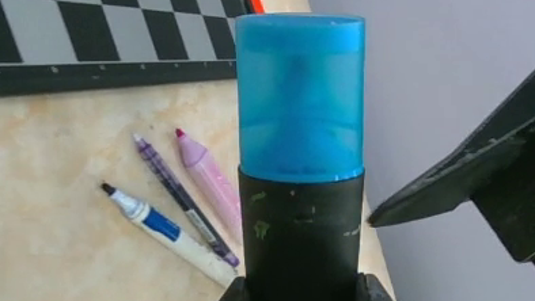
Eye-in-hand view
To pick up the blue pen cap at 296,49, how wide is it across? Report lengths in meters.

0.025 meters

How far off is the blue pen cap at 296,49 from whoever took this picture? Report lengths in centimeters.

11.1 centimeters

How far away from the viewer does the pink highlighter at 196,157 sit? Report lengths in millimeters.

411 millimeters

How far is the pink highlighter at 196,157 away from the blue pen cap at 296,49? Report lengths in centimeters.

30.9 centimeters

